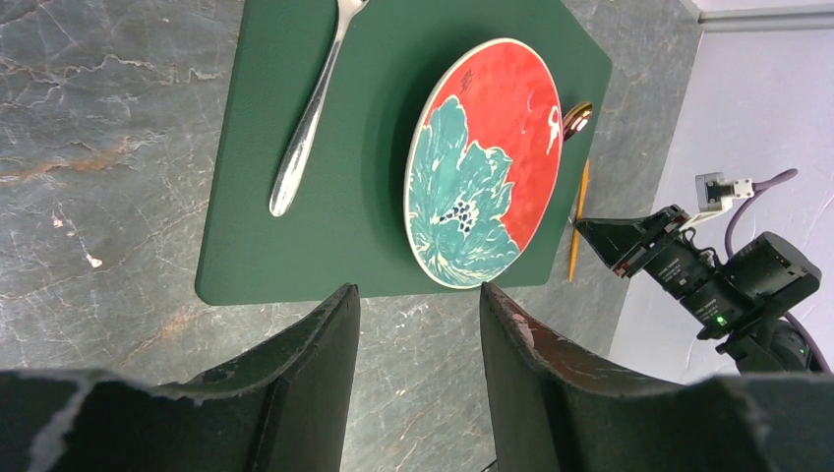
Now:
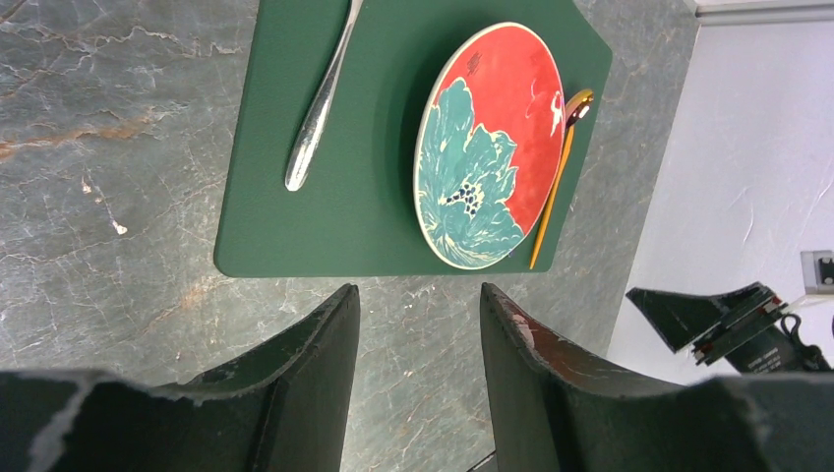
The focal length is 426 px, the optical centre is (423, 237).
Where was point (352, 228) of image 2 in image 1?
[341, 251]
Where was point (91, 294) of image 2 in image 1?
[65, 329]
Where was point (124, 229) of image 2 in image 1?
[99, 262]
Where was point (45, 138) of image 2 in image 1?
[12, 173]
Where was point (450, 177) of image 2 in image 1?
[443, 196]
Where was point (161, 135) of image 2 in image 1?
[137, 165]
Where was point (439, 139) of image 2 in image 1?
[431, 158]
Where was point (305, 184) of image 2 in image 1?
[291, 208]
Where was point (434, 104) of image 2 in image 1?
[425, 124]
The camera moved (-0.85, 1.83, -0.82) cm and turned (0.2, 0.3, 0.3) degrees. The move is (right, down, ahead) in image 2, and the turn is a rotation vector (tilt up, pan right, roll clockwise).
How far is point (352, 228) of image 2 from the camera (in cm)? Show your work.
In image 1: (341, 251)
Lens distortion: small
With the camera's turn undone = (341, 251) rotated by (-0.2, -0.3, -0.3) degrees = (339, 253)
Parallax in y = 253 - 228 = 25 px
Pixels from centre = 253 - 237 = 16 px
Depth = (focal length × move down - pixels from centre × move ahead) / parallax = (426 × 1.83 - 16 × (-0.82)) / 25 = (779.58 - (-13.12)) / 25 = 792.7 / 25 = 31.7 cm
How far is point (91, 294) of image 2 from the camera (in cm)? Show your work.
In image 1: (65, 329)
Lens distortion: small
With the camera's turn undone = (65, 329) rotated by (-0.2, -0.3, -0.3) degrees = (61, 333)
Parallax in y = 333 - 294 = 39 px
Pixels from centre = 333 - 237 = 96 px
Depth = (focal length × move down - pixels from centre × move ahead) / parallax = (426 × 1.83 - 96 × (-0.82)) / 39 = (779.58 - (-78.72)) / 39 = 858.3 / 39 = 22.0 cm
